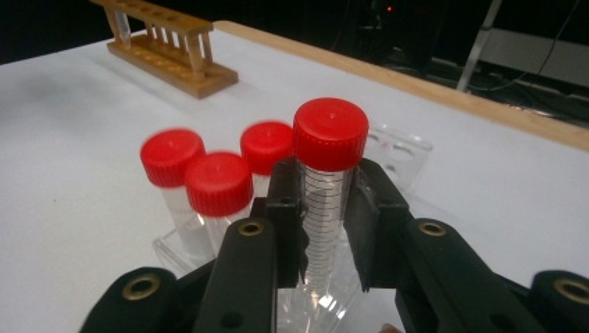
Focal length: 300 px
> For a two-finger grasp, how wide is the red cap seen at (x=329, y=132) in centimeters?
1.7 centimeters
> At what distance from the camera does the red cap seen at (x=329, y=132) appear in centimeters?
6.8 centimeters
